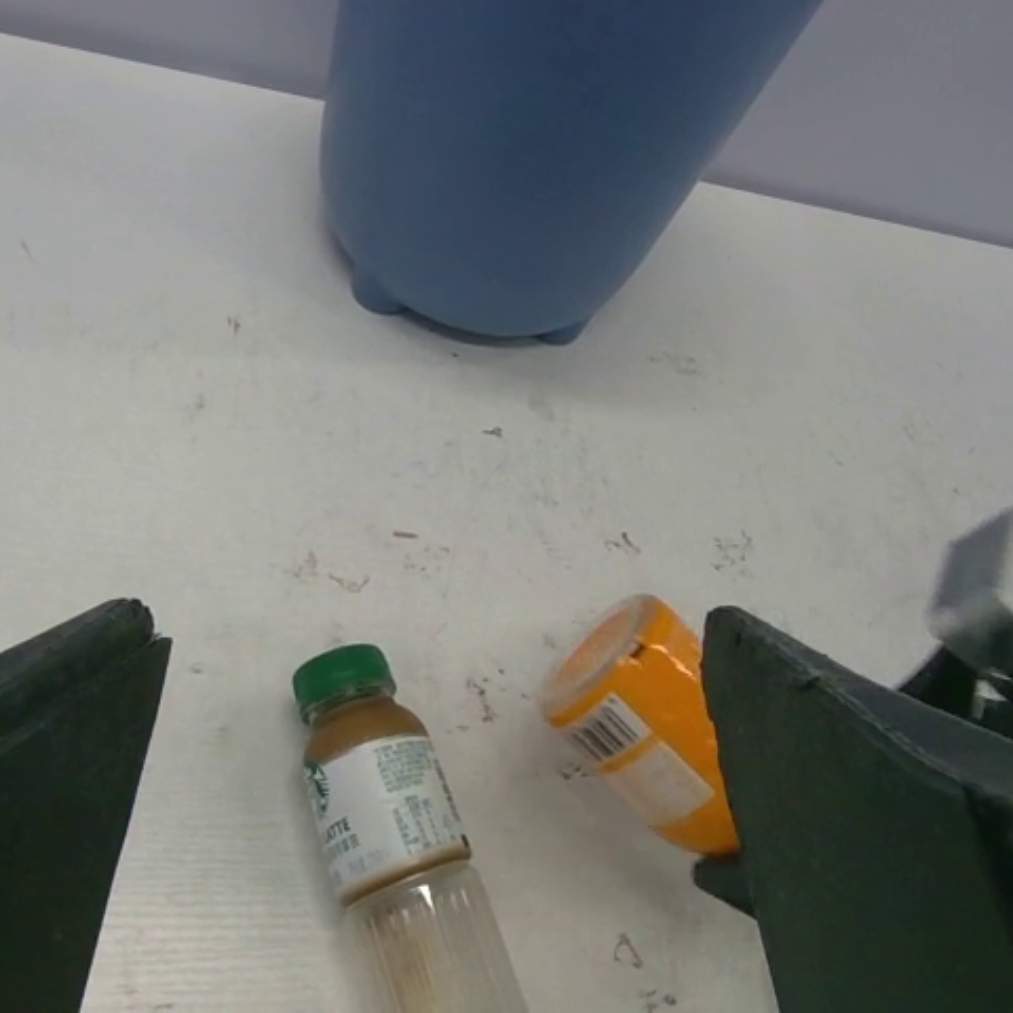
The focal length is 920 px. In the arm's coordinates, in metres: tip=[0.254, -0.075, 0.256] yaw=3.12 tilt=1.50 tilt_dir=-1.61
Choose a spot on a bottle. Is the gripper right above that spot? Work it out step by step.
Bottle: pixel (408, 887)
Going straight down, the gripper lands at: (244, 922)
Offset right in the picture: about 0.050 m
Offset up in the picture: about 0.006 m
Picture right, in the arm's axes = (cos(yaw), sin(yaw)) = (cos(3.12), sin(3.12)) = (-1.000, 0.022)
Picture up, in the arm's axes = (-sin(yaw), cos(yaw)) = (-0.022, -1.000)
Move = offset right * picture right + offset up * picture up = 0.050 * (-1.000, 0.022) + 0.006 * (-0.022, -1.000) = (-0.050, -0.005) m
Target = tip + move = (0.254, -0.075) + (-0.050, -0.005) = (0.204, -0.080) m
Length of the move = sqrt((-0.050)^2 + (-0.005)^2) = 0.050 m
Lined up (within 0.02 m)? 0.050 >= 0.02, so no
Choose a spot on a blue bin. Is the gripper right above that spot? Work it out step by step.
Blue bin: pixel (532, 117)
Going straight down, the gripper lands at: (244, 922)
Offset right in the picture: about 0.061 m
Offset up in the picture: about 0.301 m
Picture right, in the arm's axes = (cos(yaw), sin(yaw)) = (cos(3.12), sin(3.12)) = (-1.000, 0.022)
Picture up, in the arm's axes = (-sin(yaw), cos(yaw)) = (-0.022, -1.000)
Move = offset right * picture right + offset up * picture up = 0.061 * (-1.000, 0.022) + 0.301 * (-0.022, -1.000) = (-0.068, -0.300) m
Target = tip + move = (0.254, -0.075) + (-0.068, -0.300) = (0.186, -0.375) m
Length of the move = sqrt((-0.068)^2 + (-0.300)^2) = 0.308 m
Lined up (within 0.02 m)? 0.308 >= 0.02, so no
